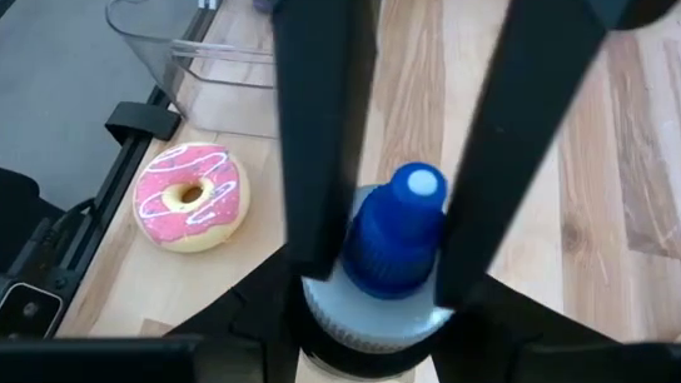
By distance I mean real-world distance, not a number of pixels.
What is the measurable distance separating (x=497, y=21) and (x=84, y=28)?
1.874 meters

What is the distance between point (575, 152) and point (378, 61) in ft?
0.582

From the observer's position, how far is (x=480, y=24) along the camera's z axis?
1.267 feet

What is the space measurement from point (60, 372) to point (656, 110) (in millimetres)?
421

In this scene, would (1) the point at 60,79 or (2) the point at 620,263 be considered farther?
(1) the point at 60,79

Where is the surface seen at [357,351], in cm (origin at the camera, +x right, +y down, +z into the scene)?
(0.3, 3.0, 7.7)

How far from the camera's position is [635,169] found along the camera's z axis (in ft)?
1.025

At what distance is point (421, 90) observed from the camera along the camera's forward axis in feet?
1.148

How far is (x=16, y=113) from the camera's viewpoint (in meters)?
1.446

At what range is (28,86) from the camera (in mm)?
1516

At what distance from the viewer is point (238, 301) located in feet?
0.228

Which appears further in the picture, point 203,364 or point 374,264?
point 374,264

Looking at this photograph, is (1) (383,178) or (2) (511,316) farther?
(1) (383,178)

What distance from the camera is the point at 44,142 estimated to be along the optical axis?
1376 millimetres

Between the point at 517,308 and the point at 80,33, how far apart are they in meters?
2.072

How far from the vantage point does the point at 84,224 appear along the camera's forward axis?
0.970 feet

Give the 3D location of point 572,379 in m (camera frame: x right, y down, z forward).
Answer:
(0.028, 0.023, 0.049)

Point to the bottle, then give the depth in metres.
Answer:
(374, 318), 0.071 metres
